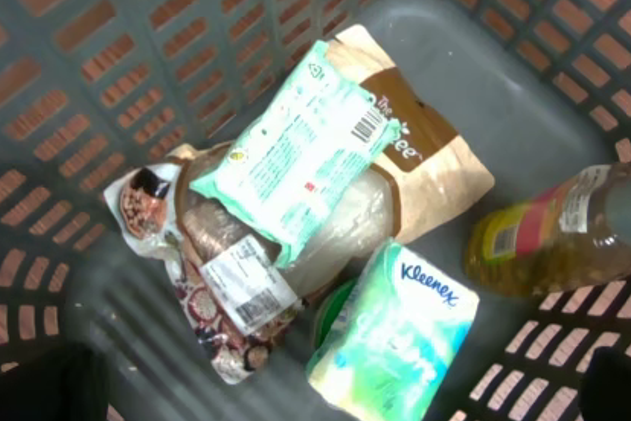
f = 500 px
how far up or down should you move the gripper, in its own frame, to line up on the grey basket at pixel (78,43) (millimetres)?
41 up

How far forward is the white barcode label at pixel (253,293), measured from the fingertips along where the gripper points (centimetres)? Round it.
17

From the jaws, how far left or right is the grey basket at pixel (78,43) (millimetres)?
97 left

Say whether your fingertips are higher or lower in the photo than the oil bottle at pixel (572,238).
Lower

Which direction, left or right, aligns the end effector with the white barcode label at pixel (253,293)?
left

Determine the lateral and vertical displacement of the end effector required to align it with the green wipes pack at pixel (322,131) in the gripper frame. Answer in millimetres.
8 left, then 26 down

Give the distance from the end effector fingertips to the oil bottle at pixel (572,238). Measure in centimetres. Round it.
17

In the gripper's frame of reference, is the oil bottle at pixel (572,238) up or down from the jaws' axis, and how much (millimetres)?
44 down

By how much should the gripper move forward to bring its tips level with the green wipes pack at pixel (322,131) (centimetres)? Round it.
22

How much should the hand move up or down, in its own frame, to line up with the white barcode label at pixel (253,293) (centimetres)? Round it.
11 down

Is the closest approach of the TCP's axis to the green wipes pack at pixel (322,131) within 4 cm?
Yes

